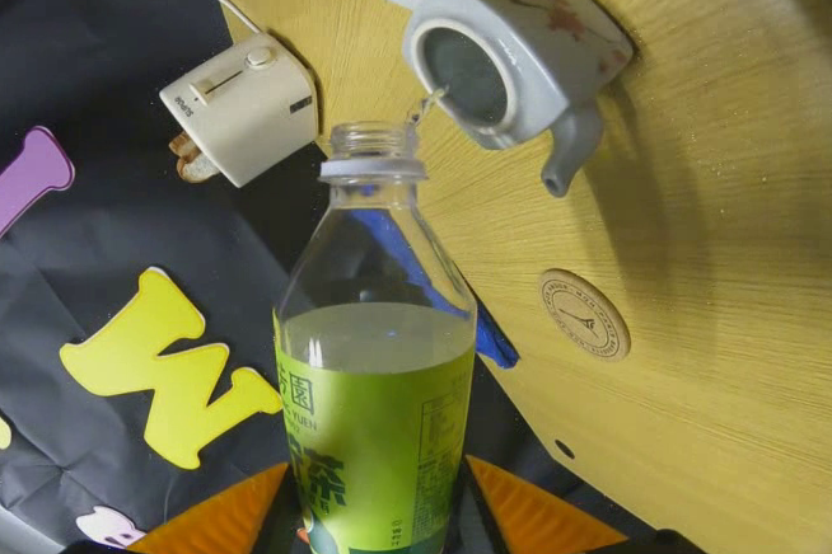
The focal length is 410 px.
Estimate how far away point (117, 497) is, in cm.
63.4
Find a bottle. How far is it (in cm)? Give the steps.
Pixel: (374, 311)
Edge pixels: (277, 361), (472, 361)
Size in the image = 472 - 277 = 195 px
True size ≈ 5.1 cm
Depth = focal length × true size / size in the image = 410 × 5.1 / 195 = 10.7 cm
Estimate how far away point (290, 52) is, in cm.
37.3
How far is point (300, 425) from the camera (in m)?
0.104
